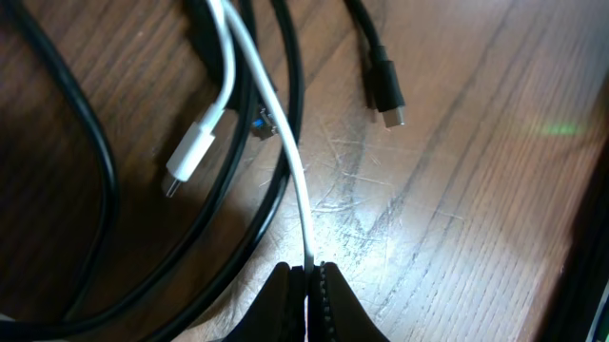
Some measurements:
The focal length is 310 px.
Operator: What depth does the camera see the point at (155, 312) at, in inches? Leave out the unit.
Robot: 4.0
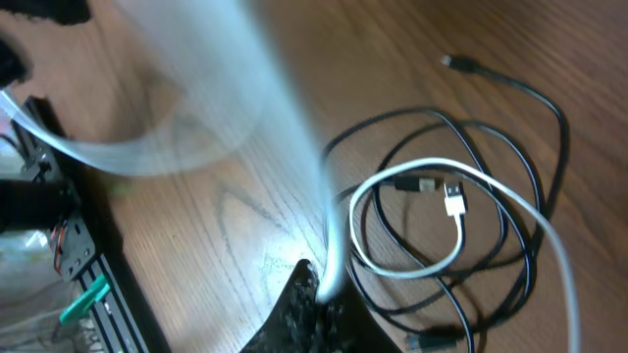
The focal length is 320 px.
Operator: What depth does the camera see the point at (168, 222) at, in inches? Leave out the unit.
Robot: 14.9
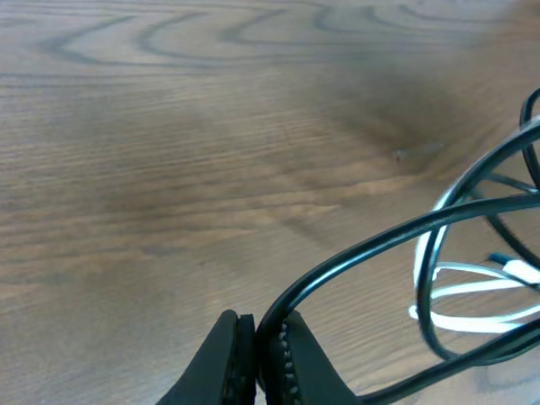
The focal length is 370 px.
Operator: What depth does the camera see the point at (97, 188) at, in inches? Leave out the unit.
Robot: 13.1
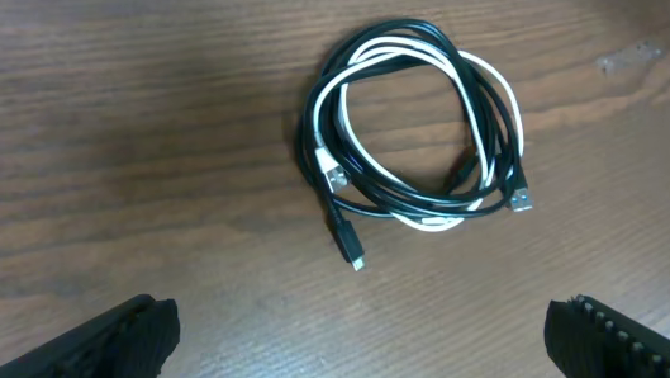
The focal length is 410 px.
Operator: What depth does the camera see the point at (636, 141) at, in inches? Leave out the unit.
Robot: 12.2
